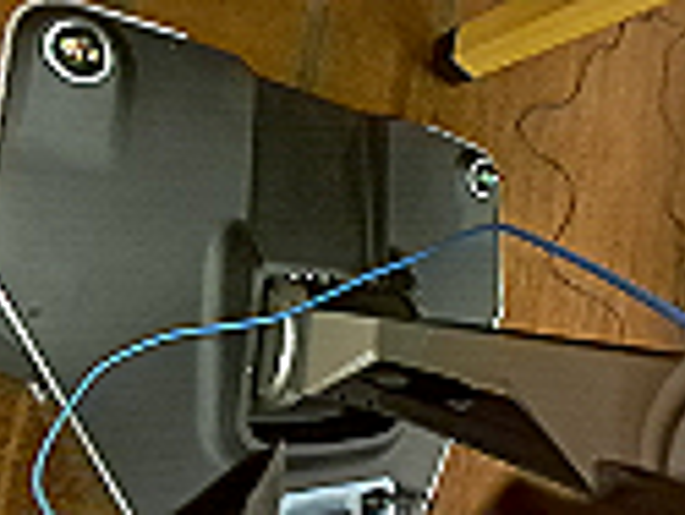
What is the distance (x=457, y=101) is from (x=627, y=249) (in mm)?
841

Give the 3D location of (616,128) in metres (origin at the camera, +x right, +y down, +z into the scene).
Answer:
(0.835, -0.393, 1.492)

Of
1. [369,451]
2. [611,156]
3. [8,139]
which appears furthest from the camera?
[611,156]

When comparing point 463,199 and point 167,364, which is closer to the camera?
point 167,364

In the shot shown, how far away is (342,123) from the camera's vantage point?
2.186ft

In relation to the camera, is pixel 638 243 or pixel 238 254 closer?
pixel 238 254

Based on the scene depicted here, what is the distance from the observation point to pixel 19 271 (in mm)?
417

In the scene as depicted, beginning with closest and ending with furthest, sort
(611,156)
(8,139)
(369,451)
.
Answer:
(8,139) → (369,451) → (611,156)

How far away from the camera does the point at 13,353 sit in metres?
0.425

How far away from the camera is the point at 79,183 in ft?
1.460

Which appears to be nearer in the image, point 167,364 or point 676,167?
point 167,364

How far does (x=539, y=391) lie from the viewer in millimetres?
250

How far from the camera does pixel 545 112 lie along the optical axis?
128.7 cm

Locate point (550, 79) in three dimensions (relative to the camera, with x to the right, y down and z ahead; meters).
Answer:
(0.550, -0.471, 1.298)

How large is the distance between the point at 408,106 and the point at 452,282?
488 mm

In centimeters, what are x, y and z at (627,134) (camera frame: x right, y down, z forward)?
(88.9, -38.5, 152.6)

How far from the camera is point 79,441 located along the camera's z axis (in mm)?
434

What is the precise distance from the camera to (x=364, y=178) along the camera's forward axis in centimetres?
65.7

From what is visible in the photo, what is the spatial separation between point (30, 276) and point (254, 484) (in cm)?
39.8

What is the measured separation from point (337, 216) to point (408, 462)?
32.0 centimetres

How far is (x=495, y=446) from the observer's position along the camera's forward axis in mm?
282

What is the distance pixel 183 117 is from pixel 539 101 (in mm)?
1060

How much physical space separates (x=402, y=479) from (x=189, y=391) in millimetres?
294
